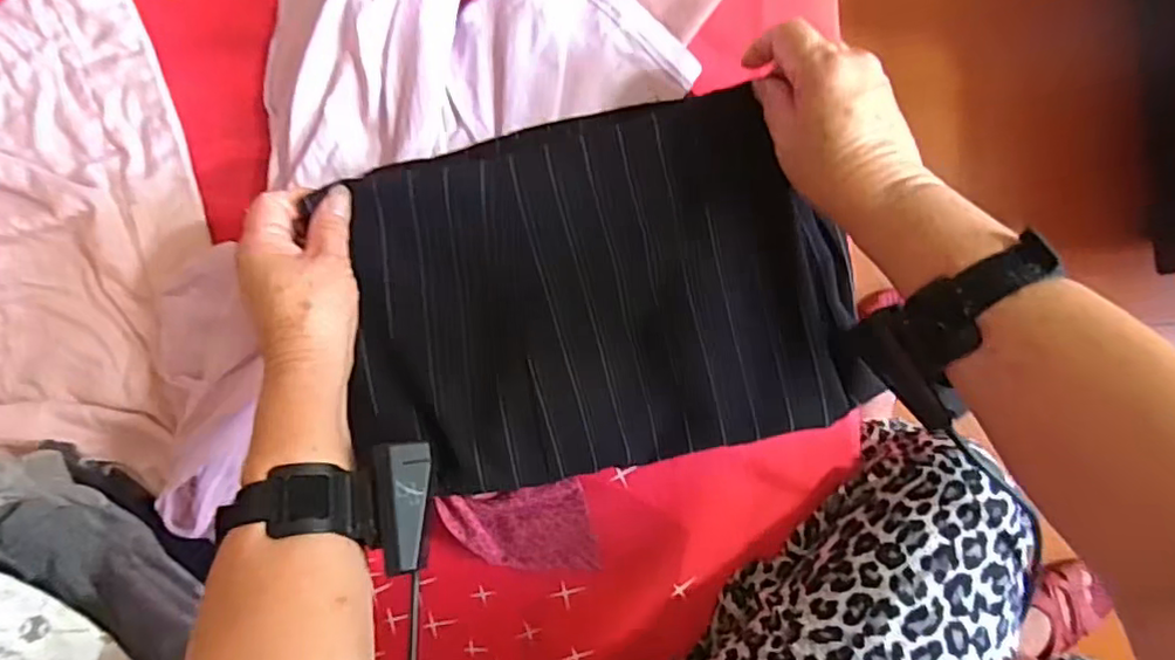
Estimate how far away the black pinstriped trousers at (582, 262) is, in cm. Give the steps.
Endpoints: (355, 354), (847, 247)
Physical size ≈ 32.4 cm
Apparent size = √((847 - 355)² + (354 - 247)²) = 504 px
Focal length ≈ 690 px
Distance from the camera = focal length · physical size / apparent size = 690 · 32.4 / 504 = 44.4 cm
